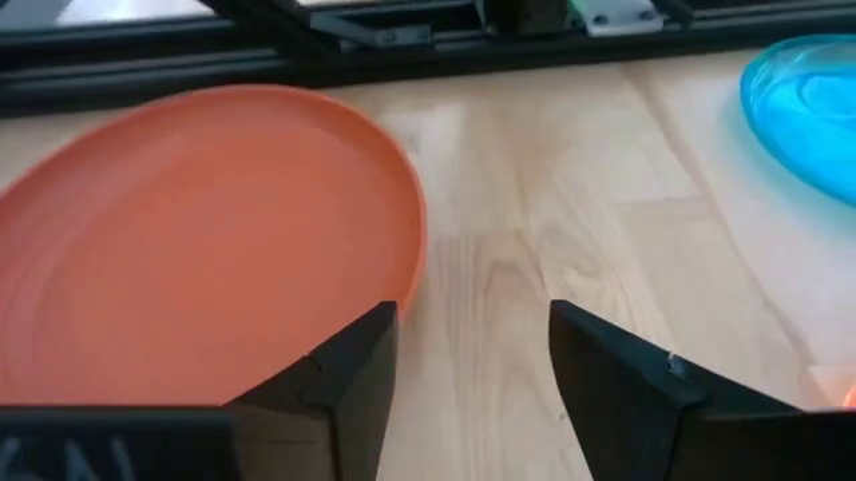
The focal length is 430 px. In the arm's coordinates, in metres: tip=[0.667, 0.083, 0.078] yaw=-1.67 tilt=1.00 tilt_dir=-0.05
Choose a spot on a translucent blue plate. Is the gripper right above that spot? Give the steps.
Translucent blue plate: pixel (797, 82)
Spot straight below the gripper: (470, 401)
Gap right in the image ≈ 0.202 m
Gap up in the image ≈ 0.178 m
Image right, in the arm's axes = (cos(yaw), sin(yaw)) = (cos(-1.67), sin(-1.67)) = (-0.099, -0.995)
Image up, in the arm's axes = (-sin(yaw), cos(yaw)) = (0.995, -0.099)
Move = gap right · image right + gap up · image up = 0.202 · (-0.099, -0.995) + 0.178 · (0.995, -0.099) = (0.157, -0.219) m
New position = tip + move = (0.667, 0.083) + (0.157, -0.219) = (0.824, -0.136) m
Length of the move = √(0.157² + (-0.219)²) = 0.269 m
Lined up (within 0.02 m)? 0.269 ≥ 0.02, so no
